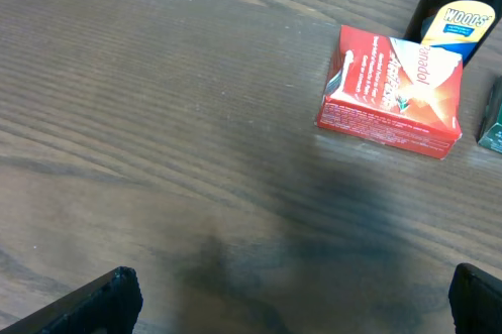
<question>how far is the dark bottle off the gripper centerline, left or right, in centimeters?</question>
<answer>right 10.8</answer>
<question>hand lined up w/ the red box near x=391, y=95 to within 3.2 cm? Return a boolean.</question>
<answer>false</answer>
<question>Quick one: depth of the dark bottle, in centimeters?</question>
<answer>20.1</answer>
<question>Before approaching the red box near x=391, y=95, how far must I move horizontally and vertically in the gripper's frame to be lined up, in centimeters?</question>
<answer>right 6.4, up 2.4</answer>
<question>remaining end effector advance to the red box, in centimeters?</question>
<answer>12.8</answer>
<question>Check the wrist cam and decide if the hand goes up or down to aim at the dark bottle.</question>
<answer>up</answer>
